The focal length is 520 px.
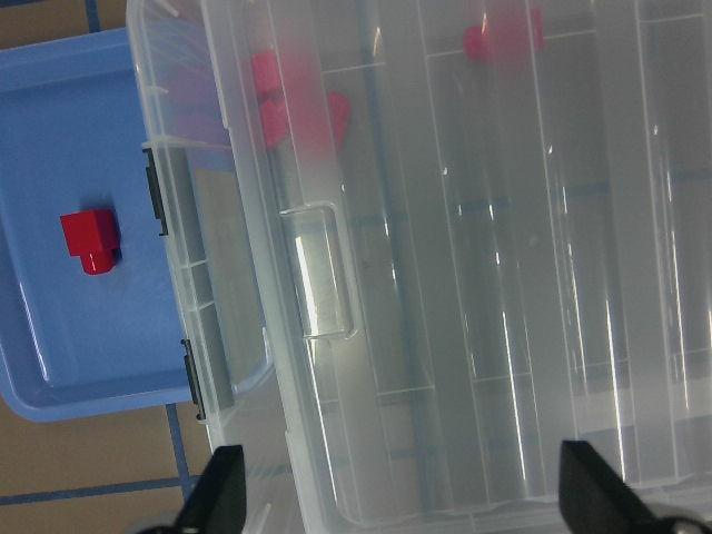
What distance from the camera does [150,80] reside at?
30.4cm

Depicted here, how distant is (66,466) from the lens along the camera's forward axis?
0.523 metres

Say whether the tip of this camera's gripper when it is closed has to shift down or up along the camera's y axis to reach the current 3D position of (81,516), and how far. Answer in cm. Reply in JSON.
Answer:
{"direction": "down", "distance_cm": 20.0}

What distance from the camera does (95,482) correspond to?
0.526 metres

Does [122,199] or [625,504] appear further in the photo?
[122,199]

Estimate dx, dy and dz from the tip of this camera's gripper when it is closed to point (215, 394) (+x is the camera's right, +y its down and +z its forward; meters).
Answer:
(-0.103, 0.022, 0.166)

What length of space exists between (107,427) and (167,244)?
0.289m

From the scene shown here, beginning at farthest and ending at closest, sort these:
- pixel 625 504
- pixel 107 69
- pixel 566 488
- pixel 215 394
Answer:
pixel 107 69 > pixel 215 394 > pixel 566 488 > pixel 625 504

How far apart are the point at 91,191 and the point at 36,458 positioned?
280mm

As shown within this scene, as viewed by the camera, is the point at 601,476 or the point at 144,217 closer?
the point at 601,476

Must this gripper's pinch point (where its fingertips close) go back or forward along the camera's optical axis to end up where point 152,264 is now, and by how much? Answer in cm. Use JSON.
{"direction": "forward", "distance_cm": 32.8}

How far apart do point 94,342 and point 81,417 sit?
8.0 cm

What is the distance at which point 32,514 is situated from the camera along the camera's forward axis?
534 millimetres

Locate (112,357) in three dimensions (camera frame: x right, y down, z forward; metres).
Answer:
(-0.241, 0.087, 0.505)

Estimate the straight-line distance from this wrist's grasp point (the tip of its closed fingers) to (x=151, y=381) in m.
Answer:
0.404

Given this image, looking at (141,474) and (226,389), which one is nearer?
(226,389)

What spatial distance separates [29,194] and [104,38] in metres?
0.161

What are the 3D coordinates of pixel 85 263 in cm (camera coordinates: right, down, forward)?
(-24.8, -0.5, 46.6)

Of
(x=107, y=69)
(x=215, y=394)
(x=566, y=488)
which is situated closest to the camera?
(x=566, y=488)

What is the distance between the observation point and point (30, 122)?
0.470 m

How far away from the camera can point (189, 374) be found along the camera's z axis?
0.334 metres

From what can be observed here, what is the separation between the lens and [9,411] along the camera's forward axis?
1.682 ft

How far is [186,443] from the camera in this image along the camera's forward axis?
1.697 ft

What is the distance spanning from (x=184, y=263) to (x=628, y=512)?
0.273 meters

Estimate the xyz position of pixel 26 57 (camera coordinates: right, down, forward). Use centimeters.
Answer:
(-28.7, -18.3, 44.3)

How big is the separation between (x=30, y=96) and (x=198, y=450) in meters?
0.369

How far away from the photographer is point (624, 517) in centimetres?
11.0
